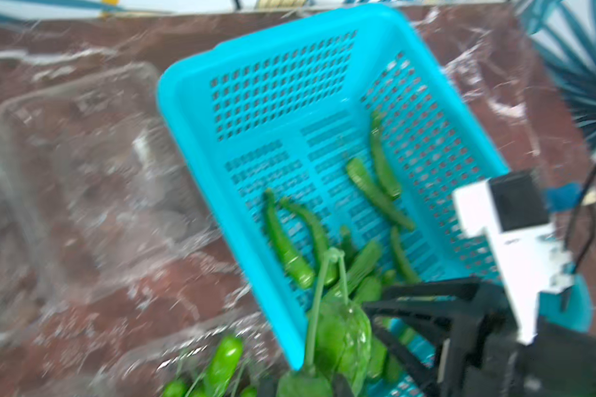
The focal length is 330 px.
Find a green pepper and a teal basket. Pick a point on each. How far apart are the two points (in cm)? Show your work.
Green pepper: pixel (358, 172), depth: about 38.4 cm
Teal basket: pixel (266, 105), depth: about 35.2 cm
Difference in the image plane: about 12.2 cm
Depth difference = 38.4 - 35.2 = 3.2 cm
Straight-line distance = sqrt(difference in the image plane^2 + depth difference^2) = sqrt(12.2^2 + 3.2^2) = 12.6 cm
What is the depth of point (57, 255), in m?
0.293
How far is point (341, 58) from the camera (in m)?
0.366
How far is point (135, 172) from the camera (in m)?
0.333
